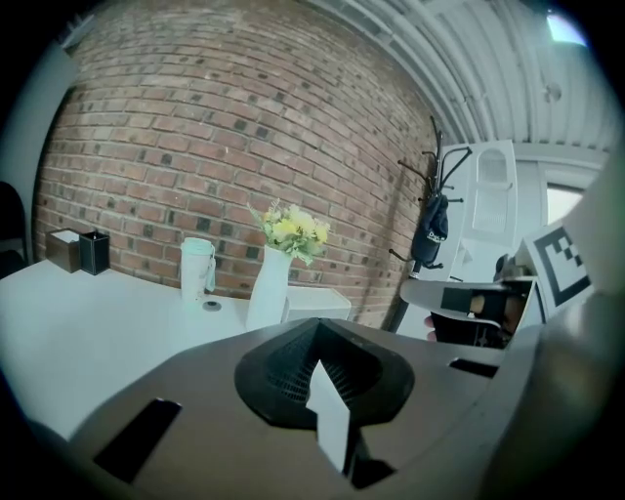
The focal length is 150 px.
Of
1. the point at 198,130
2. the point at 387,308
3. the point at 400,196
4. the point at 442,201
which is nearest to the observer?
the point at 198,130

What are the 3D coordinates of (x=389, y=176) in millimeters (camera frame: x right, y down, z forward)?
(396, -380, 681)

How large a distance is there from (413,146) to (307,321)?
1.15 metres

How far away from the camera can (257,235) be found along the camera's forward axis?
48.2 cm

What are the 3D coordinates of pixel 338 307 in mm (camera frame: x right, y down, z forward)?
(85, 204, 486)

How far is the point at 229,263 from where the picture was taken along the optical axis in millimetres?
460

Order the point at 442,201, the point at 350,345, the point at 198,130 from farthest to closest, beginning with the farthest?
the point at 442,201 → the point at 198,130 → the point at 350,345

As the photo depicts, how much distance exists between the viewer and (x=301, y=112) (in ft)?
1.42

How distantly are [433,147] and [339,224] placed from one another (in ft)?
3.66

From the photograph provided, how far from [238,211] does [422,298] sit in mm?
499

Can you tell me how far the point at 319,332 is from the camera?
0.10m

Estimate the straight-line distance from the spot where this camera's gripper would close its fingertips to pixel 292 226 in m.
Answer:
0.24

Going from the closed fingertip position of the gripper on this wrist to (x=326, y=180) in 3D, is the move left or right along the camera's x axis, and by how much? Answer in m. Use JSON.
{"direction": "right", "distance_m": 0.042}

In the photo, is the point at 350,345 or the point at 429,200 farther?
the point at 429,200

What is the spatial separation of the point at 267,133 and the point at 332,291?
64.5cm

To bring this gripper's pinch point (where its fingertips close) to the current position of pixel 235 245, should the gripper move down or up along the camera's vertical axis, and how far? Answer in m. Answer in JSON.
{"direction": "up", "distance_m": 0.063}

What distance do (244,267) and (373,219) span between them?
0.61 meters

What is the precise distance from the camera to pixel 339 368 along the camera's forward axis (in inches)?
3.18

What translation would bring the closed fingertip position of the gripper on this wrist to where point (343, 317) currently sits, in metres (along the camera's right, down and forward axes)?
(0.099, 0.200, 0.393)

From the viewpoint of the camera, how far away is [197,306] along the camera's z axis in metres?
0.35

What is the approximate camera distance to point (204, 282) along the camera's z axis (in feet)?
1.20

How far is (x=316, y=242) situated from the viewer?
1.146ft

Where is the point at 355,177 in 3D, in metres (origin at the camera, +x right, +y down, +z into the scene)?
(0.184, -0.312, 0.595)

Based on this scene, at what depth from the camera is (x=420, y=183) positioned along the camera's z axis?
0.82 metres

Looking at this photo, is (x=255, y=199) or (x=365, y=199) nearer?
(x=255, y=199)

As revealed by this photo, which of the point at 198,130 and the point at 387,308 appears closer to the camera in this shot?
the point at 198,130

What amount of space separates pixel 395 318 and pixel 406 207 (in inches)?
25.21
